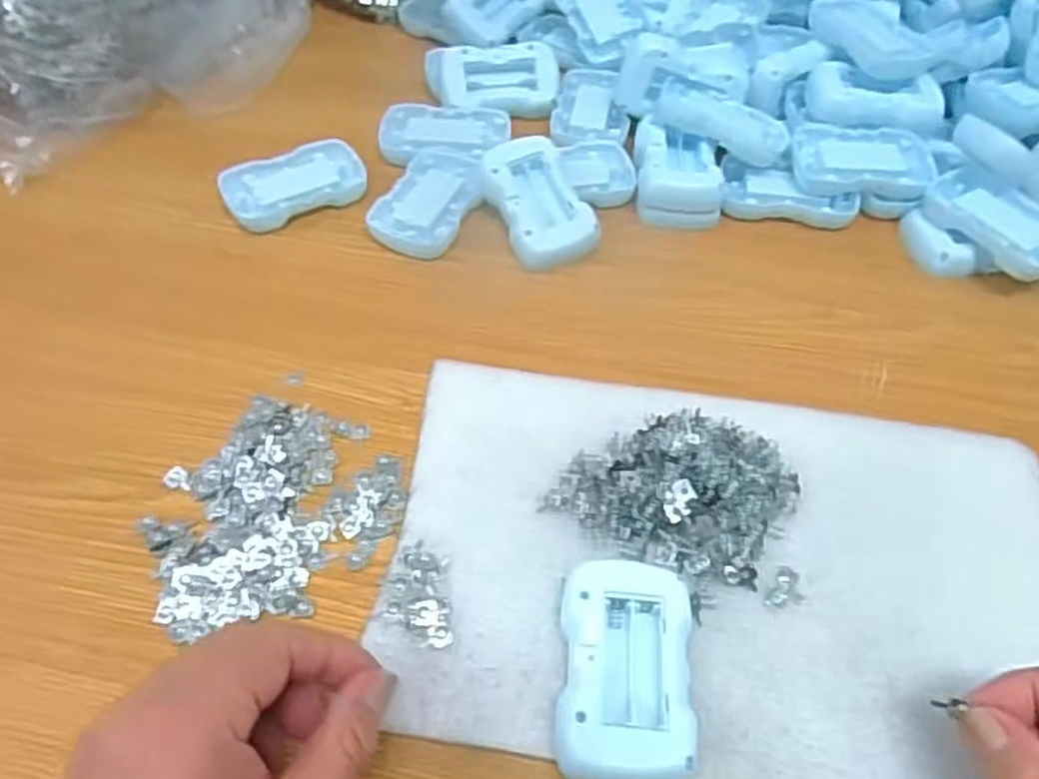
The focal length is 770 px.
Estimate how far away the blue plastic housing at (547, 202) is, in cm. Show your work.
Edges: (508, 141), (569, 262)
Real span ≈ 8.4 cm
Span in the image = √((569 - 508)² + (262 - 141)²) = 136 px
Distance = focal length · real span / span in the image = 770 · 8.4 / 136 = 47.6 cm
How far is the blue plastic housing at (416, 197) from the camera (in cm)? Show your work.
Edges: (465, 152), (395, 252)
Real span ≈ 7.8 cm
Span in the image = √((465 - 395)² + (252 - 152)²) = 122 px
Distance = focal length · real span / span in the image = 770 · 7.8 / 122 = 49.2 cm
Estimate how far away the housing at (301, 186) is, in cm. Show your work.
Edges: (225, 208), (363, 162)
Real span ≈ 9.4 cm
Span in the image = √((363 - 225)² + (208 - 162)²) = 145 px
Distance = focal length · real span / span in the image = 770 · 9.4 / 145 = 49.9 cm
